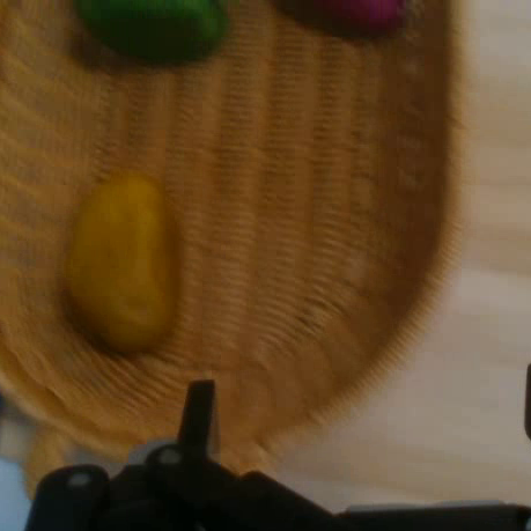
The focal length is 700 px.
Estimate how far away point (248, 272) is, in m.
0.397
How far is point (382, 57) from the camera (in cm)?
41.3
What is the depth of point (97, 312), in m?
0.376
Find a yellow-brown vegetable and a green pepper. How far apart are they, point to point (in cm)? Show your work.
Yellow-brown vegetable: at (123, 262), depth ≈ 37.4 cm
Green pepper: at (153, 24), depth ≈ 40.2 cm
Difference in the image plane ≈ 13.7 cm
Depth difference = 40.2 - 37.4 = 2.8 cm
Total distance = √(difference in the image plane² + depth difference²) = √(13.7² + 2.8²) = 14.0 cm
